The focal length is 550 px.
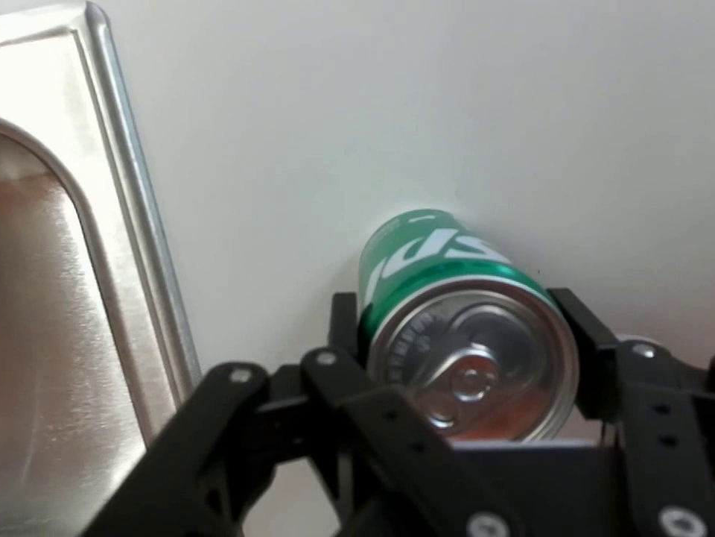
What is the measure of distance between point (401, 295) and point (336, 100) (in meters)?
0.12

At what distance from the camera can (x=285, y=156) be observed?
0.23 m

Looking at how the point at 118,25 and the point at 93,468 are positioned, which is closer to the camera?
the point at 118,25

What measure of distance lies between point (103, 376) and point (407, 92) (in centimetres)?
18.7

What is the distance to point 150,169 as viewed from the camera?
0.23 metres

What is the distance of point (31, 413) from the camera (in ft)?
0.85

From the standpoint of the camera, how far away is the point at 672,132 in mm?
229

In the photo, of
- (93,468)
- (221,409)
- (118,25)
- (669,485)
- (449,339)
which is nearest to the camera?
(669,485)

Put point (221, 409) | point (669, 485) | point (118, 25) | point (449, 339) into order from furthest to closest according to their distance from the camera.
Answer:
1. point (118, 25)
2. point (449, 339)
3. point (221, 409)
4. point (669, 485)

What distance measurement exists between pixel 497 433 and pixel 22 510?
0.25 metres

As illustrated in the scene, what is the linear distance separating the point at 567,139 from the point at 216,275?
0.530 feet

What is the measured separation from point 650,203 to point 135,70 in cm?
22.3

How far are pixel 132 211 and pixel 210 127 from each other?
1.94 inches

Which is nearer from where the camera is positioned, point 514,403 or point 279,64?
point 514,403

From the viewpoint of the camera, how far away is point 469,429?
0.15m

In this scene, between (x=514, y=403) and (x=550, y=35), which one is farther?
(x=550, y=35)

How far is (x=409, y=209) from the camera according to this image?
0.776ft

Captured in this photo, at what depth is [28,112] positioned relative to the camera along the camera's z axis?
0.22 m

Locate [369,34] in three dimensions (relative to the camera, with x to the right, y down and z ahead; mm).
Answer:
(5, -94, 220)

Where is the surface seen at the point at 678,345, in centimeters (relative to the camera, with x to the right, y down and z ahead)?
(14.7, 3.5, 25.2)

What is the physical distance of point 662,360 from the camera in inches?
4.82

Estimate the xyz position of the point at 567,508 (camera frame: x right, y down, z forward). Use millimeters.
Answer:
(32, 37, 84)

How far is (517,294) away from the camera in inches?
5.50
